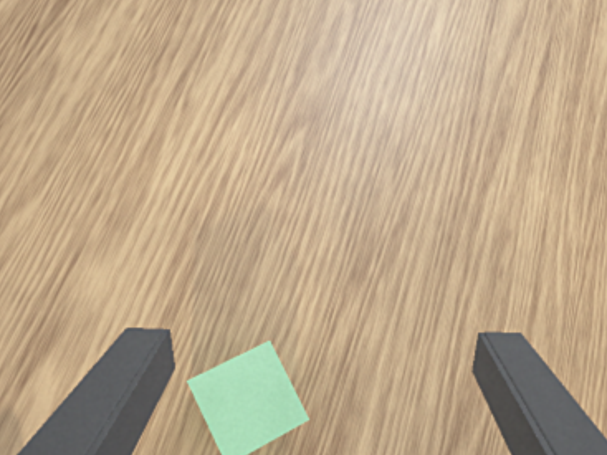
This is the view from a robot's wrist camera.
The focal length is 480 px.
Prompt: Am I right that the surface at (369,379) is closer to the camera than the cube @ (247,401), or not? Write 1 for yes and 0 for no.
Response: 0

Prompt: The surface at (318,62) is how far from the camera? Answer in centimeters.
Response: It's 28.0 centimeters away.

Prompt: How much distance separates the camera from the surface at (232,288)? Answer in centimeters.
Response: The camera is 22.6 centimeters from the surface at (232,288).

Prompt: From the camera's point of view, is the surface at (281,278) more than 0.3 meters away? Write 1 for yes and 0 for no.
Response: 0

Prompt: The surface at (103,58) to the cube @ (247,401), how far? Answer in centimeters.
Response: About 18.3 centimeters.

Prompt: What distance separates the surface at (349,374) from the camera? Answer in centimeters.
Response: Roughly 21.9 centimeters from the viewpoint.

